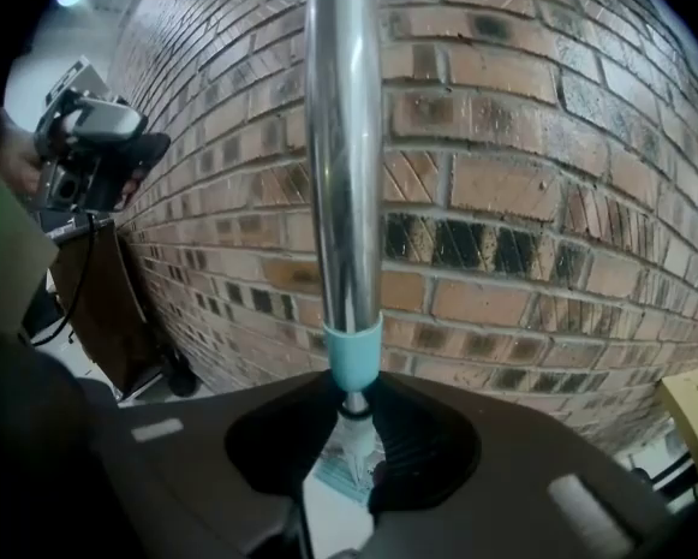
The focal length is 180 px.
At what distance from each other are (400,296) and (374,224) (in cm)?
15.3

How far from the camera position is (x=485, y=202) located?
13.7 cm

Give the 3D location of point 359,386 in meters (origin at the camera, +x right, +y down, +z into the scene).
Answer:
(0.005, 0.056, 0.087)

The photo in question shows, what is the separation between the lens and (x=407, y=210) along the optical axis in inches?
6.64

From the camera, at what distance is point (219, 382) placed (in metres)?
0.684

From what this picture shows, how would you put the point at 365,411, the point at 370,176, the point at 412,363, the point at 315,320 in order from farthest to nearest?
the point at 315,320 > the point at 412,363 > the point at 365,411 > the point at 370,176

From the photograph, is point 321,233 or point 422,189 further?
point 422,189

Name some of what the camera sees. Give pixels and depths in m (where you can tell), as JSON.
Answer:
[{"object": "mop", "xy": [342, 164], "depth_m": 0.059}, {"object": "brick wall", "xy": [537, 188]}]

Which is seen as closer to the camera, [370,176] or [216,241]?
[370,176]

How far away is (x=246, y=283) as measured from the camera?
0.304 m

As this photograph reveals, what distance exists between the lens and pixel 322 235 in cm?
7.1

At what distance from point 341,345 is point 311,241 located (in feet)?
0.552

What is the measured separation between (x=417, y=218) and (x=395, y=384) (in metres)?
0.149

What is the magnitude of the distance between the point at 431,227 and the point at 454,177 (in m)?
0.053

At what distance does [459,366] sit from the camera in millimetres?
212

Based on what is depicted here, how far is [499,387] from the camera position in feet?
0.657

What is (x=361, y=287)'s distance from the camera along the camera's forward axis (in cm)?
7.2

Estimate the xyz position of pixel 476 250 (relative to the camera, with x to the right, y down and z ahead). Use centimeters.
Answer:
(12.6, -2.9, 15.7)
